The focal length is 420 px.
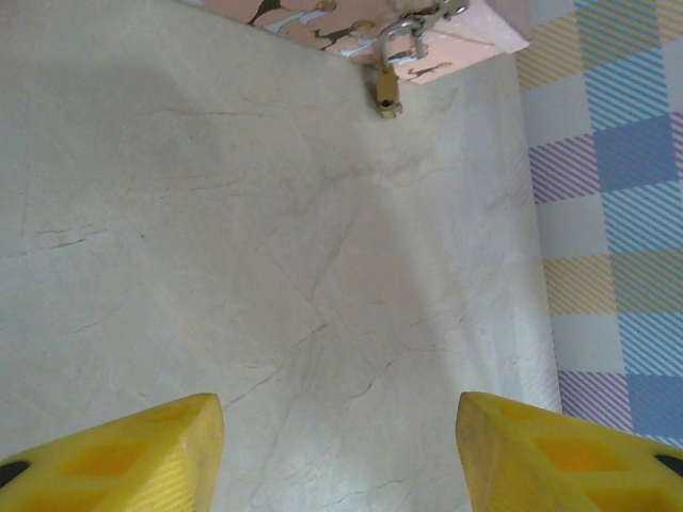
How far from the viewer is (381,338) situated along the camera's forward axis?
0.262 metres

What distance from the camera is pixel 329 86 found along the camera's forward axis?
24.7 centimetres

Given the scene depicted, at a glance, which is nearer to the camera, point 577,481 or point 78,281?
point 577,481

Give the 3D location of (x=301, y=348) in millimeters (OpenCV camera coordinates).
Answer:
(-17, 45, 208)

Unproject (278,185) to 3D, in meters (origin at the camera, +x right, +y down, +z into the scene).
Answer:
(-0.028, -0.036, 0.207)

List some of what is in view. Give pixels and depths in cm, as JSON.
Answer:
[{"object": "small brass padlock", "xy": [386, 90], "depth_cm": 27.1}, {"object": "pink tin box", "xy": [448, 26], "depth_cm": 23.3}]

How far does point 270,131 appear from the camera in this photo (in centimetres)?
20.6

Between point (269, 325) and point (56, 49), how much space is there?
0.130 m

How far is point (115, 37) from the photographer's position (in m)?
0.151

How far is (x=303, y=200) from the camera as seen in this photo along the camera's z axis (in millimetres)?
220

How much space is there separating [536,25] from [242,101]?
62.0 centimetres

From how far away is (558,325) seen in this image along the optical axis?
0.651 metres

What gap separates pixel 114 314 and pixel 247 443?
7.9 centimetres

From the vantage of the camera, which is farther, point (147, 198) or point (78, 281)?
point (147, 198)

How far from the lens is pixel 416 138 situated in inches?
12.89

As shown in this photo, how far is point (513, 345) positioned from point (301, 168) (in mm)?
350

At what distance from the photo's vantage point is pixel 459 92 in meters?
0.411

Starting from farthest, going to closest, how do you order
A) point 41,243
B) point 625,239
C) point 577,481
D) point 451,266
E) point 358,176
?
1. point 625,239
2. point 451,266
3. point 358,176
4. point 41,243
5. point 577,481
